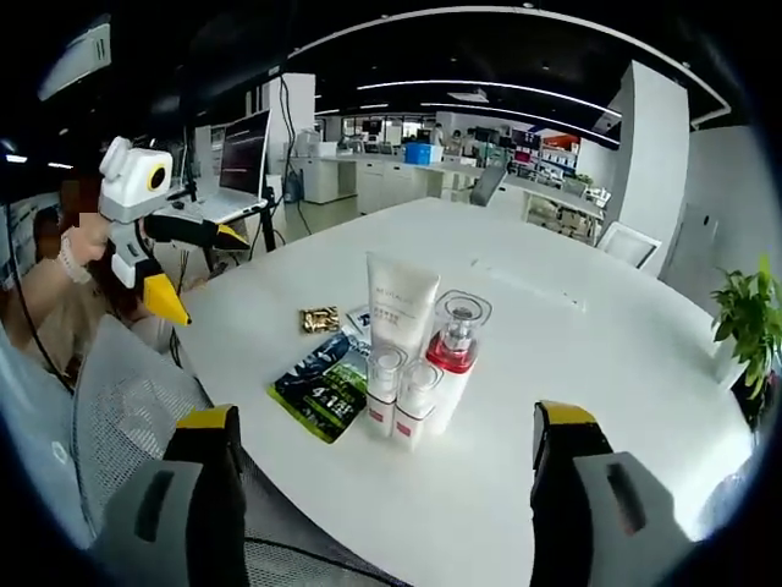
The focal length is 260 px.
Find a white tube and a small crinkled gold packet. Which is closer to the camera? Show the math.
White tube: at (403, 290), depth ≈ 18.5 cm
Small crinkled gold packet: at (315, 318), depth ≈ 41.0 cm
Compare the depths: 18.5 < 41.0
Answer: white tube
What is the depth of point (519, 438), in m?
0.236
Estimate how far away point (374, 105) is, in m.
4.588
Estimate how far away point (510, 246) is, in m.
0.713
